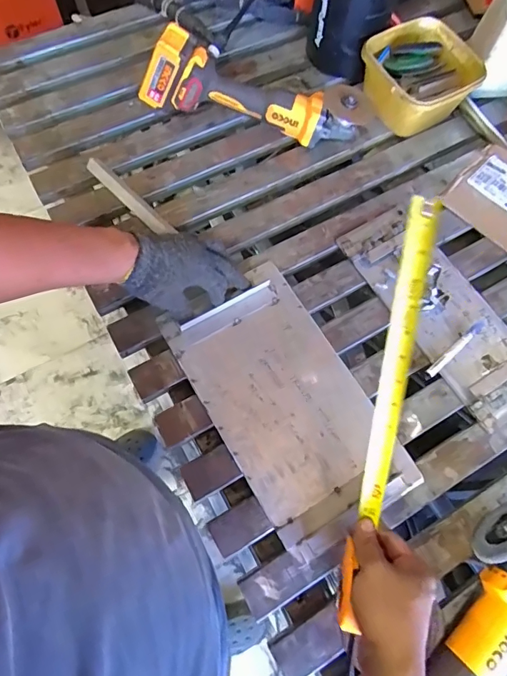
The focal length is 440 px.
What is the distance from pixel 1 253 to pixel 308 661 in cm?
55.2

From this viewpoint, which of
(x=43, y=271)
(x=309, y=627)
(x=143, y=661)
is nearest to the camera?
(x=143, y=661)

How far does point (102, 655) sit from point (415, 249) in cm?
37.9

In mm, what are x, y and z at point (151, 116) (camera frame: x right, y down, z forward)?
(-179, -391, 784)

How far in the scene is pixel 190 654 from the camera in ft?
1.009

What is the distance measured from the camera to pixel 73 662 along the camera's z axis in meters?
0.243

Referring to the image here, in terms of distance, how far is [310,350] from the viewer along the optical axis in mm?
649

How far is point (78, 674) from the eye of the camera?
0.794 ft

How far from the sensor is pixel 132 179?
75.5cm

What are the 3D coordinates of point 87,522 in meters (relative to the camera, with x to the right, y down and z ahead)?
(-0.113, 0.125, 0.303)

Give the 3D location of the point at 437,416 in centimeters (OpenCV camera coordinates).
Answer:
(25.9, 11.0, 62.7)

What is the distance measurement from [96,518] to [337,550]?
354 millimetres

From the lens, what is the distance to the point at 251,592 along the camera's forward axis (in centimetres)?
53.7

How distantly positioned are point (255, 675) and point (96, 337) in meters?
1.128

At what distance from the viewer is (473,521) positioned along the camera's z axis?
573 millimetres

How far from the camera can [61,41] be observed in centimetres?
82.7

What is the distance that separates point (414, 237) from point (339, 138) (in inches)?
17.04

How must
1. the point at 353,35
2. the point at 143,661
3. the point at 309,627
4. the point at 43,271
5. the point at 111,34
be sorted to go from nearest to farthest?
the point at 143,661
the point at 43,271
the point at 309,627
the point at 353,35
the point at 111,34

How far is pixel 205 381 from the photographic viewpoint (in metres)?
0.618

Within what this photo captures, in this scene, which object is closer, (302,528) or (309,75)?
(302,528)

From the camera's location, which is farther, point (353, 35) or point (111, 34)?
point (111, 34)

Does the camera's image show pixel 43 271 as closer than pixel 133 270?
Yes

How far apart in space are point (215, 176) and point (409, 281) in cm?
47.0
